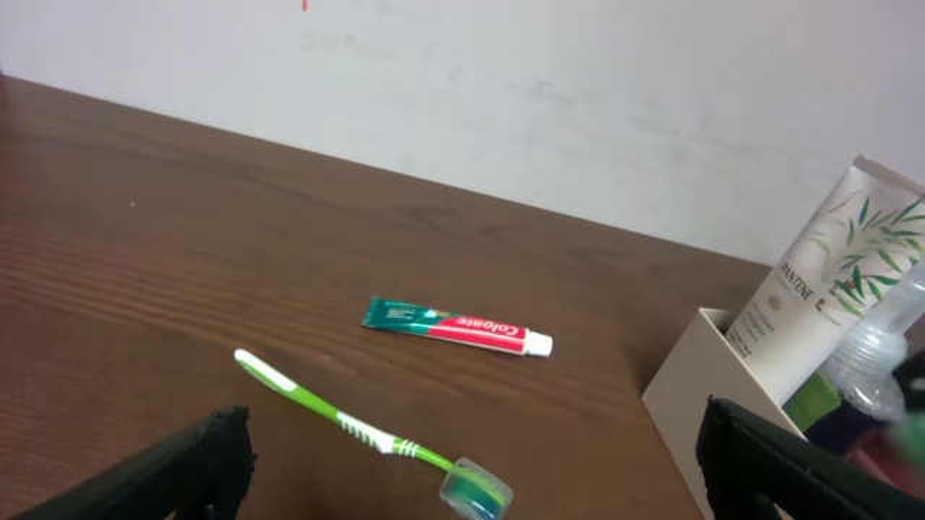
right of the claw: the Pantene tube at column 849, row 257? Write 1 for yes and 0 for no.
Answer:
1
Aligning with the toothbrush at column 477, row 493. Lateral correction? Vertical correction?
Answer:
Go 1 cm to the right and 15 cm down.
How far ahead of the fingertips, along the gripper's axis, is the Pantene tube at column 849, row 257?
Answer:
14 cm in the pointing direction.
